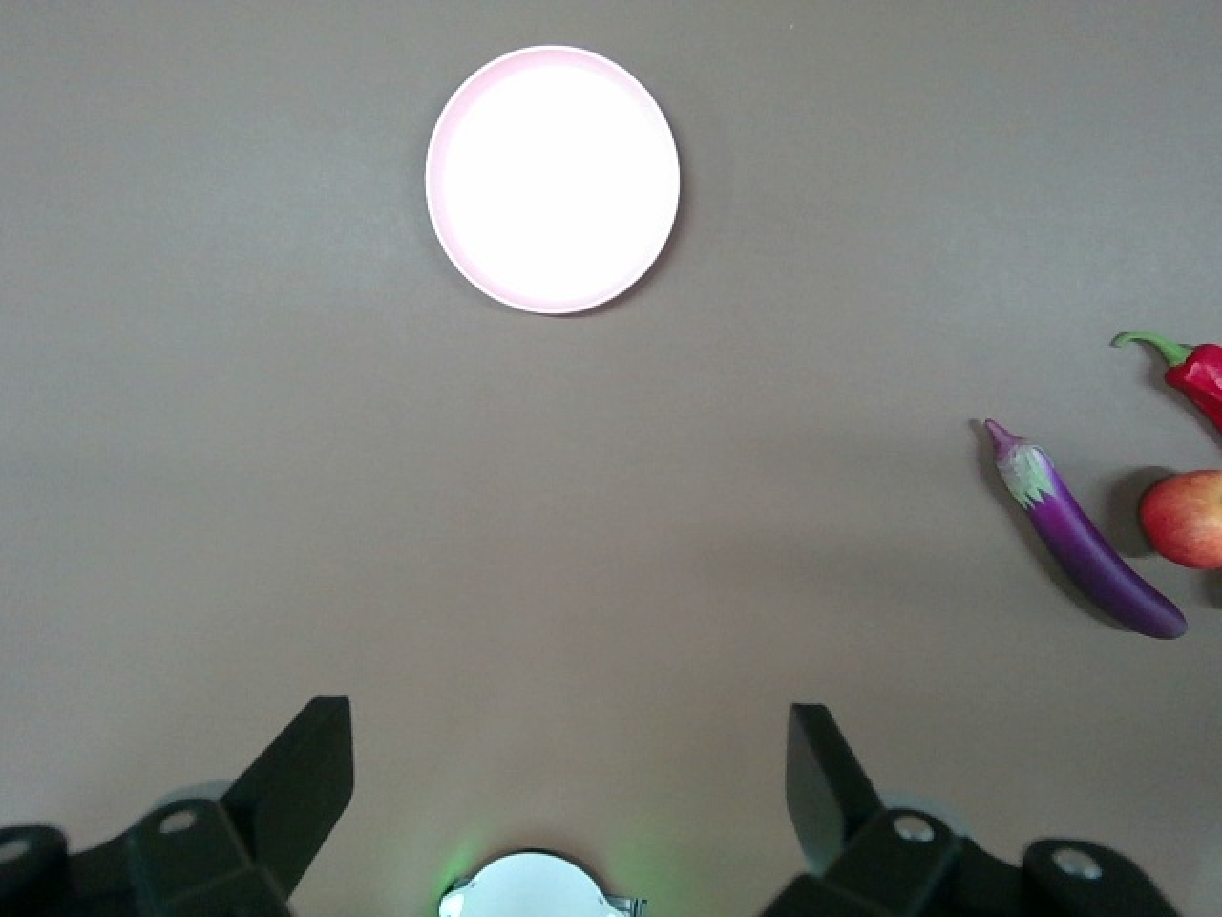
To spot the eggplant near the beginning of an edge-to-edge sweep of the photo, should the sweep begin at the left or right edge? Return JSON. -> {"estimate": "right"}
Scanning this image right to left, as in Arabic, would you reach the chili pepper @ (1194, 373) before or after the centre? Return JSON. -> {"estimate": "before"}
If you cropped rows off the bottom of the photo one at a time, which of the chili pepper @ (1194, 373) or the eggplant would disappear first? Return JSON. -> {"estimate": "the eggplant"}
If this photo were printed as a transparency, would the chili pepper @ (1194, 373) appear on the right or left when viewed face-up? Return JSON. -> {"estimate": "right"}
